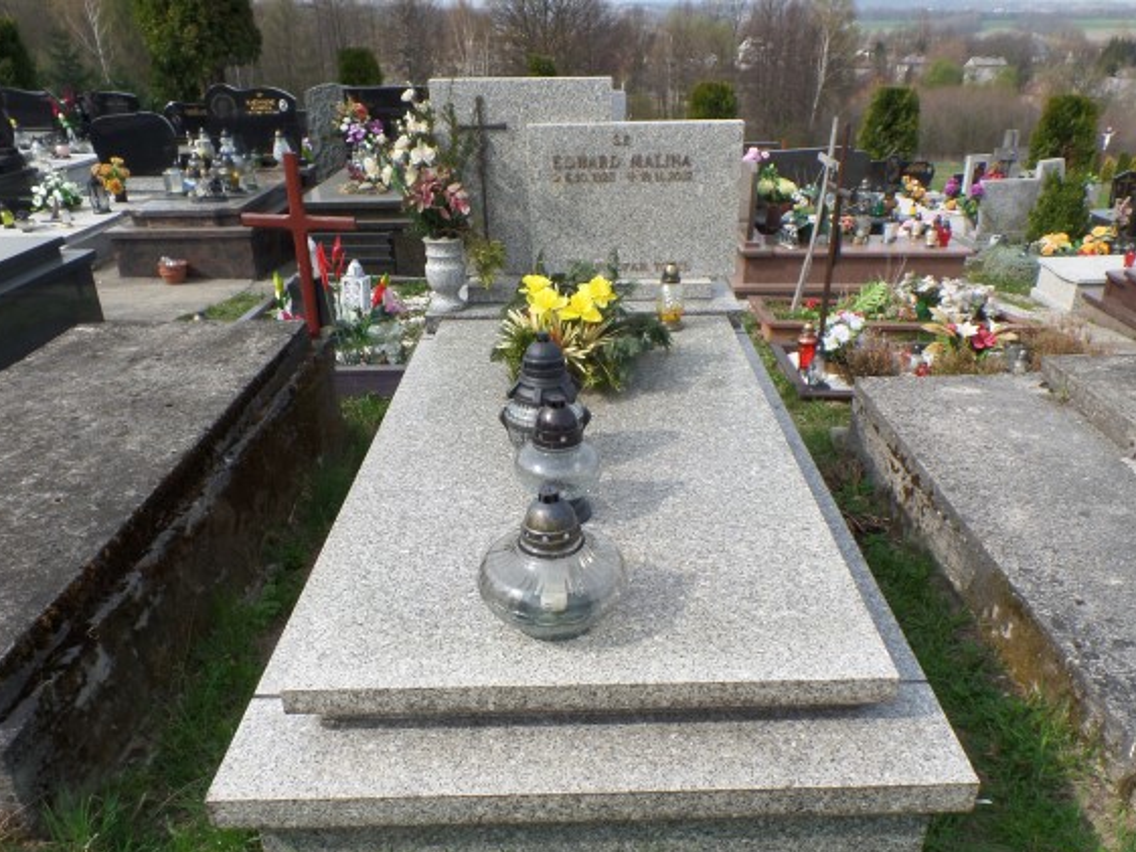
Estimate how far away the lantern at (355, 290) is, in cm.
373.1
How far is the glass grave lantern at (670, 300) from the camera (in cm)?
266.2
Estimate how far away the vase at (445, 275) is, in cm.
291.1
